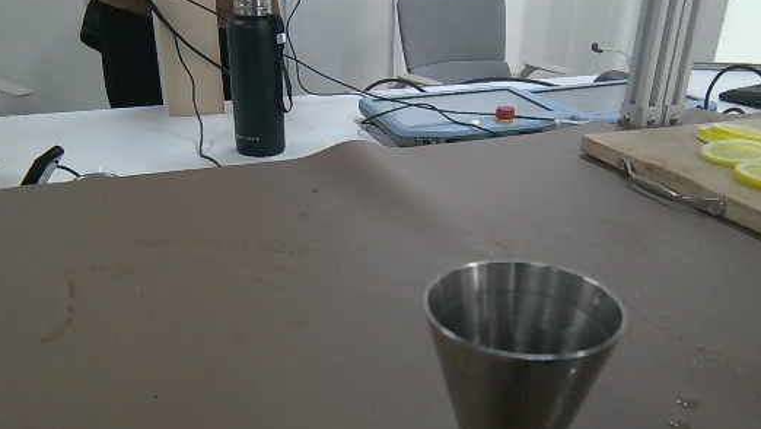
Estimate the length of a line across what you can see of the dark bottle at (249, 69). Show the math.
Actual span ≈ 6.8 cm
Edge pixels: (231, 70), (282, 69)
Span in the image = √((282 − 231)² + (70 − 69)²) = 51 px
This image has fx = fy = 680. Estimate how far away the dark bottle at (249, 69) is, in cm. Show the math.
Depth = focal length × actual span ÷ span in the image = 680 × 6.8 ÷ 51 = 90.7 cm
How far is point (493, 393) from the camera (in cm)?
15.1
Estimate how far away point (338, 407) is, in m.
0.306
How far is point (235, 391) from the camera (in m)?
0.315
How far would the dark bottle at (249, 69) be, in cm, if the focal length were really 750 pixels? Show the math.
Depth = focal length × actual span ÷ span in the image = 750 × 6.8 ÷ 51 = 100.0 cm
